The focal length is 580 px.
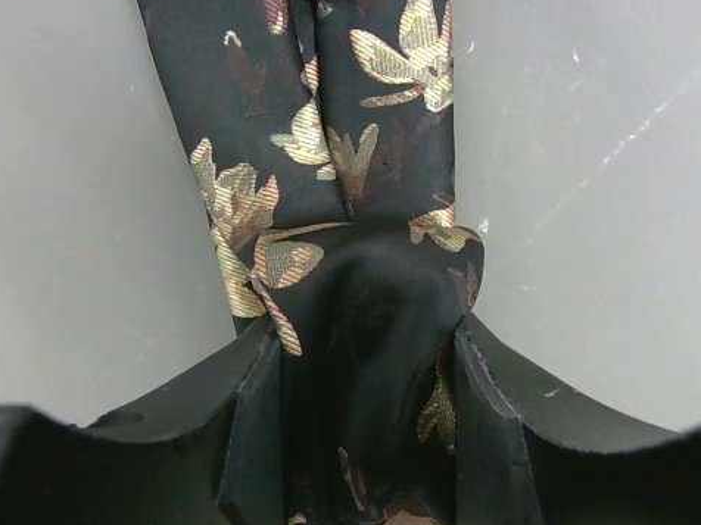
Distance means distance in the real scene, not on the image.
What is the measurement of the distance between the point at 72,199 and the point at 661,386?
16.5 cm

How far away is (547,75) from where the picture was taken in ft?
0.448

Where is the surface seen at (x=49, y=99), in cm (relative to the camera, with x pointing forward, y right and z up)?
(13.5, -7.1, 3.9)

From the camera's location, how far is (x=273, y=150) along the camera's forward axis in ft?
0.425

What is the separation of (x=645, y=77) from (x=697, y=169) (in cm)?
2.8

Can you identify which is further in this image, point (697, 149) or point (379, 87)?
point (697, 149)

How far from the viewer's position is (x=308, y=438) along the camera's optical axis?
118mm

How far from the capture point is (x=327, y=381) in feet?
0.383

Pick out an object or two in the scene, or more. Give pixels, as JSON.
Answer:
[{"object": "tie", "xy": [332, 133]}]

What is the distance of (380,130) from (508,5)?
4.4cm

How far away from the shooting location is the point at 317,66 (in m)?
0.128

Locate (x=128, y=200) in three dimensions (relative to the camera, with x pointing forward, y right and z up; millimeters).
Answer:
(143, -55, 15)

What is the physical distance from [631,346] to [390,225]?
8.1cm

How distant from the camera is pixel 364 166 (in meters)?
0.132

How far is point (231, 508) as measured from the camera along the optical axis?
0.072 meters

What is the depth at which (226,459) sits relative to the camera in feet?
0.228

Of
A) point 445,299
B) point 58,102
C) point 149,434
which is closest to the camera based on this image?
point 149,434

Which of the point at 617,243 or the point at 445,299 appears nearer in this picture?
the point at 445,299
